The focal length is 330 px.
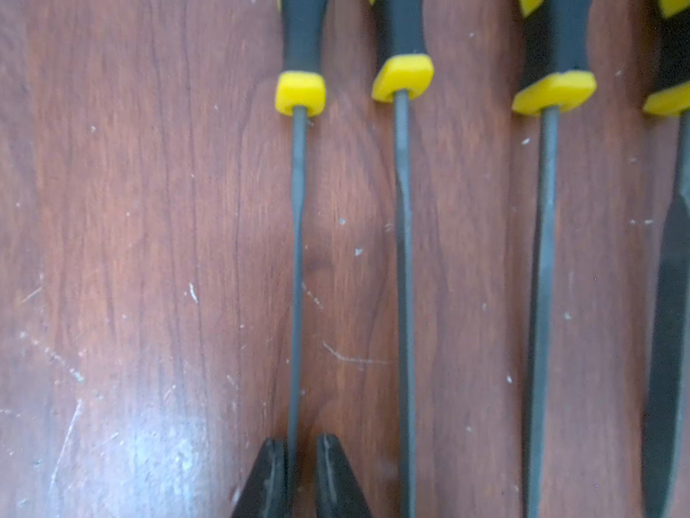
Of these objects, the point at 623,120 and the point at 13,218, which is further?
the point at 623,120

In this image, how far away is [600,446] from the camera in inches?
4.20

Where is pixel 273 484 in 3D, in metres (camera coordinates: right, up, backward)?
(-0.017, -0.049, -0.075)

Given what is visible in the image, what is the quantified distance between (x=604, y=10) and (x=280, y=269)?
0.113 metres

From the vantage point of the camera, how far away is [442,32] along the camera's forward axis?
99 millimetres

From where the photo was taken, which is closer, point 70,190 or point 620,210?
point 70,190

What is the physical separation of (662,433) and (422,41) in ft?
0.395

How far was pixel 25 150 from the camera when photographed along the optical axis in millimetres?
84

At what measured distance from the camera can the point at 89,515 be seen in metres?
0.087

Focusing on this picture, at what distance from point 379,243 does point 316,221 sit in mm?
19

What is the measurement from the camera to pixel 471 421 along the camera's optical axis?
4.00 inches

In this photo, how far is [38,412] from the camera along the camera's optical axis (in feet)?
0.278

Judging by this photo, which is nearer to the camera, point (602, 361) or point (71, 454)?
point (71, 454)

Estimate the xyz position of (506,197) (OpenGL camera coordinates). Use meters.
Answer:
(0.045, 0.016, -0.102)

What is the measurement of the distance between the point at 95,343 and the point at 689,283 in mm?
163

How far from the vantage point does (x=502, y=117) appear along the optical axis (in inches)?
4.00

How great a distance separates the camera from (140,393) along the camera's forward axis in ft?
0.290

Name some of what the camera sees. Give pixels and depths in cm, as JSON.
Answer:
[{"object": "end file", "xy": [297, 264], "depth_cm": 9.3}, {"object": "table", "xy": [49, 233], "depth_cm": 8.5}]
